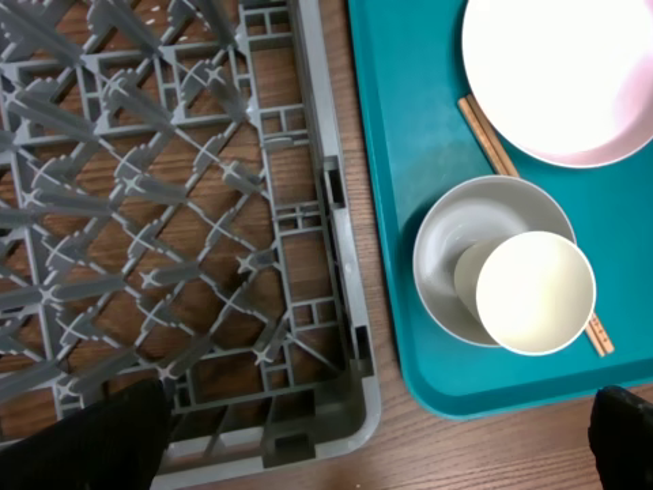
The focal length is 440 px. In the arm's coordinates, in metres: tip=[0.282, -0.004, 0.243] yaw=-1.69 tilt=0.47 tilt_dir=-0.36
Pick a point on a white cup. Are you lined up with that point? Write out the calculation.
White cup: at (524, 279)
Going straight down, the gripper lands at: (347, 306)
Gap right in the image: about 0.108 m
Gap up in the image: about 0.014 m
Image right, in the arm's axes = (cos(yaw), sin(yaw)) = (cos(-1.69), sin(-1.69)) = (-0.119, -0.993)
Image up, in the arm's axes = (-sin(yaw), cos(yaw)) = (0.993, -0.119)
Move = gap right * image right + gap up * image up = 0.108 * (-0.119, -0.993) + 0.014 * (0.993, -0.119) = (0.001, -0.109) m
Goal = tip + move = (0.282, -0.004) + (0.001, -0.109) = (0.283, -0.113) m
Length of the move = sqrt(0.001^2 + (-0.109)^2) = 0.109 m
Lined up (within 0.02 m)? 0.109 >= 0.02, so no
